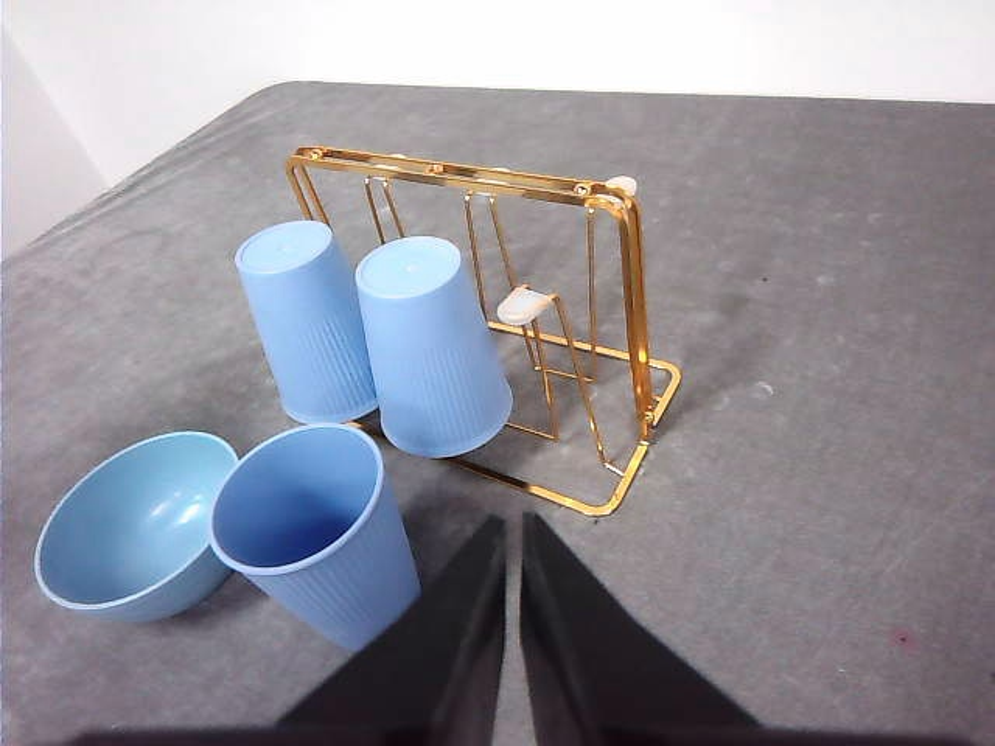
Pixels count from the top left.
- in the image, relative to the bowl at (122, 552), is the ribbed periwinkle cup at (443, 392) left or right?
= right
- Looking at this image, is the ribbed periwinkle cup narrow enough for a gripper whose fingers open to 3 cm?
= no
- As seen in the frame, should the bowl at (122, 552) be carried up or down to reach the ribbed periwinkle cup?
= up
